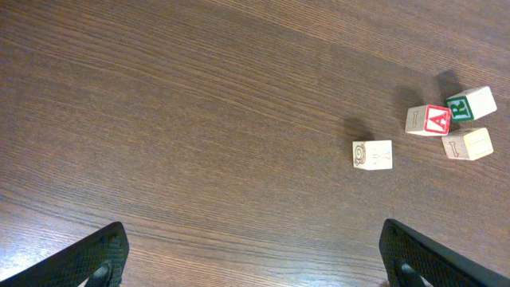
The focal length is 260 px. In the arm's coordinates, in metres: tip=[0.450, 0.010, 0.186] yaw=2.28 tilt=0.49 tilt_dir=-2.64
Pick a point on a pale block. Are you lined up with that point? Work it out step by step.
Pale block: pixel (468, 144)
Spot straight below the gripper: (235, 177)
Error right in the picture ~ 0.258 m
Error up in the picture ~ 0.041 m
Picture right, in the arm's axes = (cos(yaw), sin(yaw)) = (cos(2.28), sin(2.28)) = (-0.651, 0.759)
Picture up, in the arm's axes = (-sin(yaw), cos(yaw)) = (-0.759, -0.651)
Move = error right * picture right + error up * picture up = 0.258 * (-0.651, 0.759) + 0.041 * (-0.759, -0.651) = (-0.199, 0.169) m
New position = tip + move = (0.450, 0.010) + (-0.199, 0.169) = (0.251, 0.179) m
Distance to move = sqrt((-0.199)**2 + 0.169**2) = 0.261 m
Lined up (within 0.02 m)? 0.261 >= 0.02, so no
